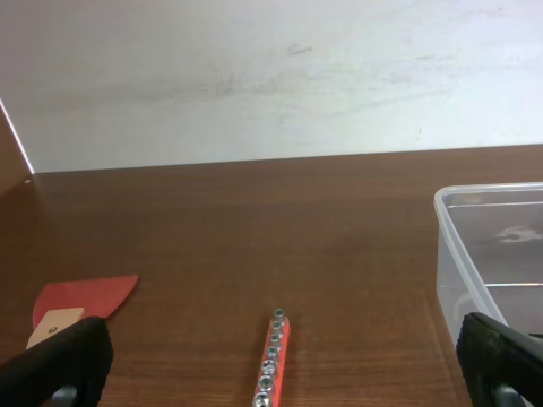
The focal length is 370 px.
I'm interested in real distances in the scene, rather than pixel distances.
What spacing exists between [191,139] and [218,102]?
85 mm

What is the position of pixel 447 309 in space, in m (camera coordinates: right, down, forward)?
(0.142, 0.085, 0.288)

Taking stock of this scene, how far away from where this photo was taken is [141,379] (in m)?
0.283

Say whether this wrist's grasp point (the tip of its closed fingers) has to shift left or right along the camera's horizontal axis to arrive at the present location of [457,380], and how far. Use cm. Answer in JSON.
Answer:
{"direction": "right", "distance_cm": 12.7}

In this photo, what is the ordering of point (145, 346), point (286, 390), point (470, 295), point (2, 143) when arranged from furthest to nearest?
point (2, 143)
point (145, 346)
point (286, 390)
point (470, 295)

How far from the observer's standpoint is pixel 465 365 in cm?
9.1

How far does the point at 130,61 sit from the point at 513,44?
57.8cm

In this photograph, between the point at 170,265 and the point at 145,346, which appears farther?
the point at 170,265

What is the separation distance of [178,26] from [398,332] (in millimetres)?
518

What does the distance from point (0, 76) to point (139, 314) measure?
53.9 centimetres

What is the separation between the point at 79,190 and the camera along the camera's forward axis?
61.5 centimetres

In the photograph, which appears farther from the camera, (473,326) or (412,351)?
(412,351)

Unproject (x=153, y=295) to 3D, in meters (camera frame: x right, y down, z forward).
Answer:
(-0.116, 0.091, 0.367)

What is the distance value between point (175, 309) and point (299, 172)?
12.24 inches

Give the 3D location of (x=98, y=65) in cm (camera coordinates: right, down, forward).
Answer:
(-27.7, -22.3, 60.1)

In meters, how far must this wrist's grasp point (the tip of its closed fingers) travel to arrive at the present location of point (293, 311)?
0.241

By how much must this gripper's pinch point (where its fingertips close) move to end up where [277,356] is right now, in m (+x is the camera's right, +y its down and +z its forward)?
(0.001, 0.078, 0.173)

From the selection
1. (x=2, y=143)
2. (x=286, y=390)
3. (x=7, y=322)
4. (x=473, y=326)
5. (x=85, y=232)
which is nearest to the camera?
(x=473, y=326)

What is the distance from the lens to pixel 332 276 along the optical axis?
362mm

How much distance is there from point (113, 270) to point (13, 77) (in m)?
0.442

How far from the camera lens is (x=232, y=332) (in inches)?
12.37

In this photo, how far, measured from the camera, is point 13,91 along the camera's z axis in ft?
2.100

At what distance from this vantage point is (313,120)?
1.982ft

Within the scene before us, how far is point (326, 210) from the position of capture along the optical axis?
0.473m

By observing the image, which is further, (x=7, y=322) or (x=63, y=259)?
(x=63, y=259)

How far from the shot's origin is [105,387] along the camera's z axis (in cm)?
28.1

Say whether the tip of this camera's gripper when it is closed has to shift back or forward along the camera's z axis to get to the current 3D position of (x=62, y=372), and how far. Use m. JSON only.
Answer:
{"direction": "back", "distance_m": 0.018}
